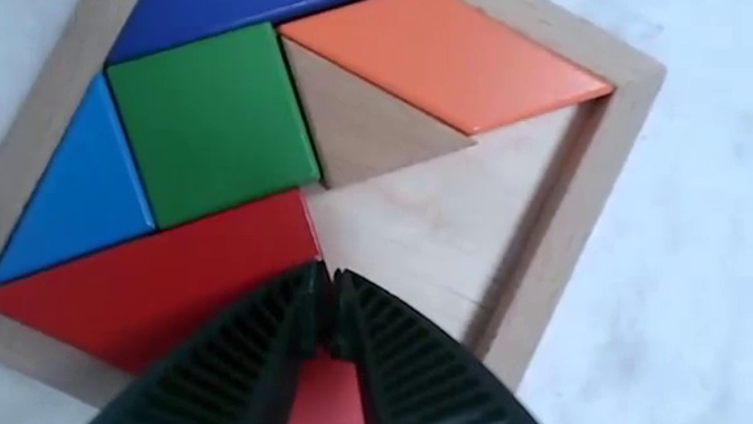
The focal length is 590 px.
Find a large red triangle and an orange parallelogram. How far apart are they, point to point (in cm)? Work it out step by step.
Large red triangle: at (155, 286), depth ≈ 13.4 cm
Orange parallelogram: at (440, 56), depth ≈ 14.2 cm
Gap in the image plane ≈ 8.5 cm
Depth gap = 14.2 − 13.4 = 0.8 cm
Straight-line distance = √(gap in the image plane² + depth gap²) = √(8.5² + 0.8²) = 8.5 cm
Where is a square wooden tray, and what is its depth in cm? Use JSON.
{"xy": [577, 195], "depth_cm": 14.3}
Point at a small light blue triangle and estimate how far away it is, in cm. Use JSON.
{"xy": [77, 195], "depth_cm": 13.3}
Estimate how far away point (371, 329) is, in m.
0.109
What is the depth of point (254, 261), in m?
0.137
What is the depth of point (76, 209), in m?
0.133
